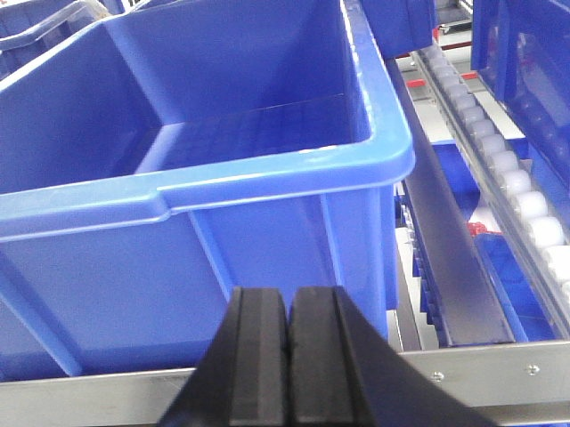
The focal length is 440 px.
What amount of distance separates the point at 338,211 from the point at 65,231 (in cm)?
13.1

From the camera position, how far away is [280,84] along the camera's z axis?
0.628 metres

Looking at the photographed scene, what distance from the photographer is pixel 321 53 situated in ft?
1.967

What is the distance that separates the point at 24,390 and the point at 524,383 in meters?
0.330

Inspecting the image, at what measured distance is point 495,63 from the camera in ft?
1.738

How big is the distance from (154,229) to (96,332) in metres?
0.110

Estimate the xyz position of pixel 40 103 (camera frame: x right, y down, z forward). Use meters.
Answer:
(-0.254, -0.100, 0.461)

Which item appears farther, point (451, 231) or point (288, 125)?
point (288, 125)

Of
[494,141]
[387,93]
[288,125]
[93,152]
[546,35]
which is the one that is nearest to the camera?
[387,93]

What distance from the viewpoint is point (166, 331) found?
27.8 cm

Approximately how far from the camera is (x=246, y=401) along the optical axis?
0.235 feet

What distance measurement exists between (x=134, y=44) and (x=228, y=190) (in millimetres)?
507

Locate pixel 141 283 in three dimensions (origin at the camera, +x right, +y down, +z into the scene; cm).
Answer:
(-8.1, 4.8, 25.0)

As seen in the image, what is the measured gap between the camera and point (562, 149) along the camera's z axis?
0.398 m

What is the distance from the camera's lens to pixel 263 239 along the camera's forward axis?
0.737ft

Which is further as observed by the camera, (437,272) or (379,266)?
(437,272)

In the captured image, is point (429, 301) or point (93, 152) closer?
point (429, 301)

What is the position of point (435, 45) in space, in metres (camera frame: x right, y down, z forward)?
(0.241, -0.247, 0.709)

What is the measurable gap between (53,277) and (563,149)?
41.6 centimetres

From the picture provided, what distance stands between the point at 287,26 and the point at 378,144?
44.5 centimetres

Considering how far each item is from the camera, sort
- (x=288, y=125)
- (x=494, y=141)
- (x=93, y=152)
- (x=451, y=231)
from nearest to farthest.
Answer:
(x=451, y=231), (x=494, y=141), (x=93, y=152), (x=288, y=125)

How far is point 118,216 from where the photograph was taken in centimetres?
20.5

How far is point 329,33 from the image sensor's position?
1.916ft
